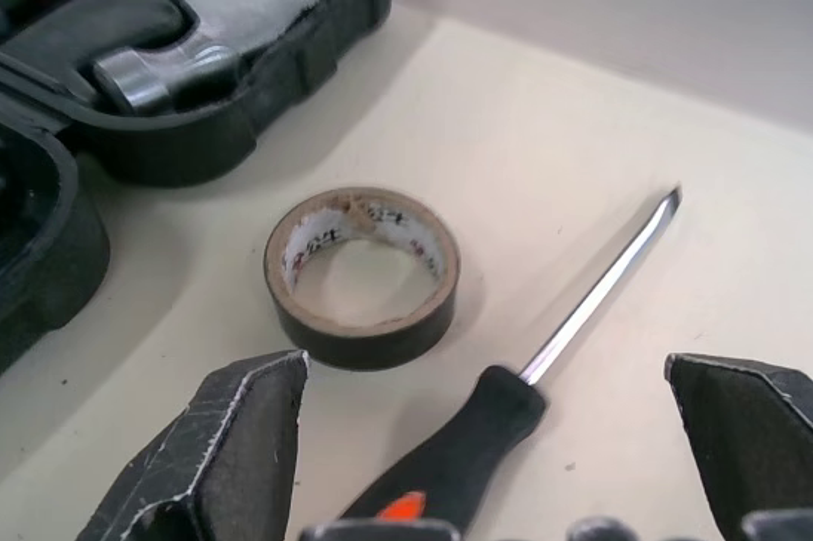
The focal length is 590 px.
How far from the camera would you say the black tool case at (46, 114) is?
around 15.6 cm
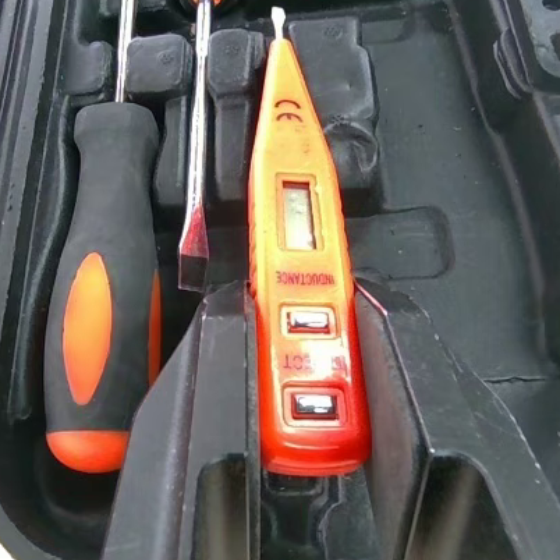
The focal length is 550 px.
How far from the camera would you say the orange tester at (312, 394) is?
around 7.9 cm
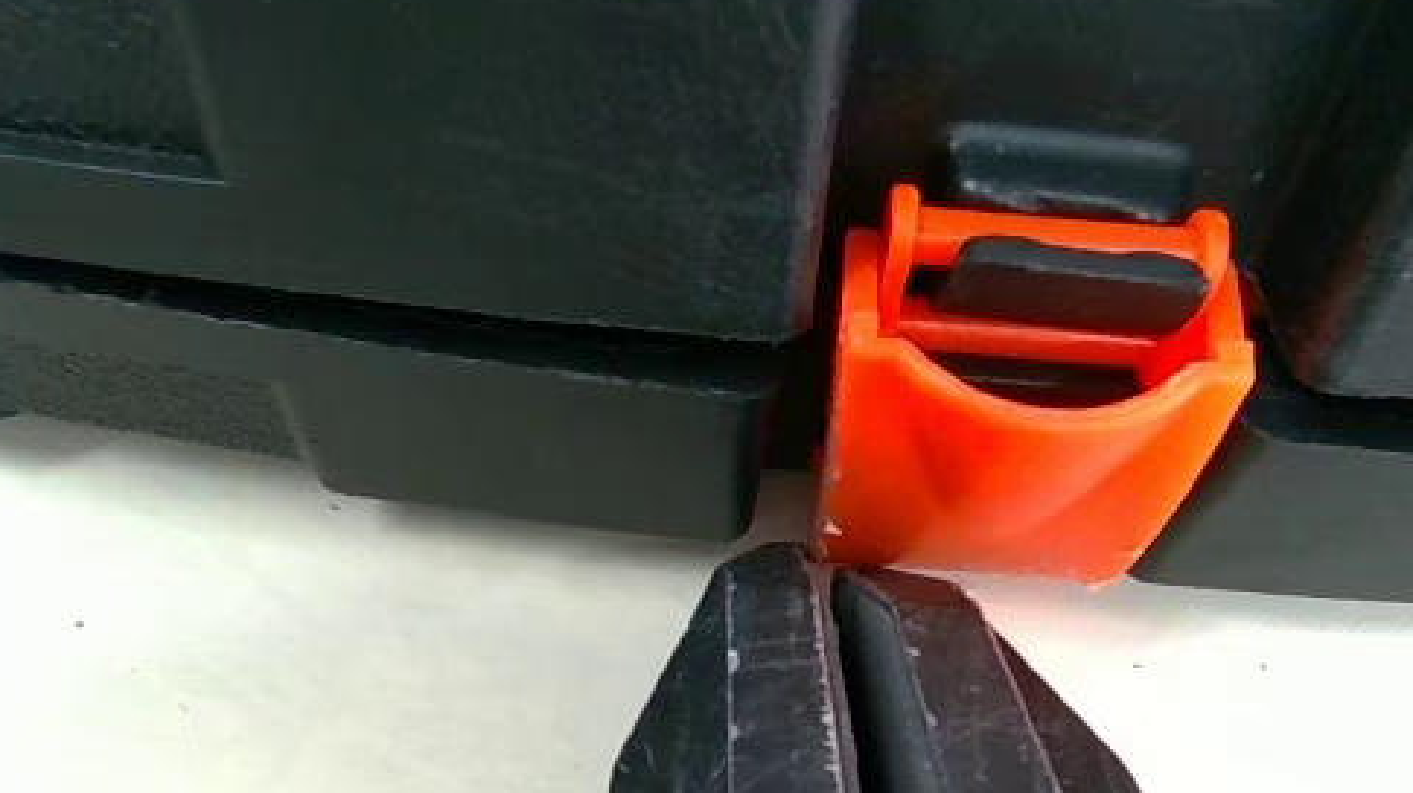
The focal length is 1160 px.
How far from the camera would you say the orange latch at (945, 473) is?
around 7.6 cm
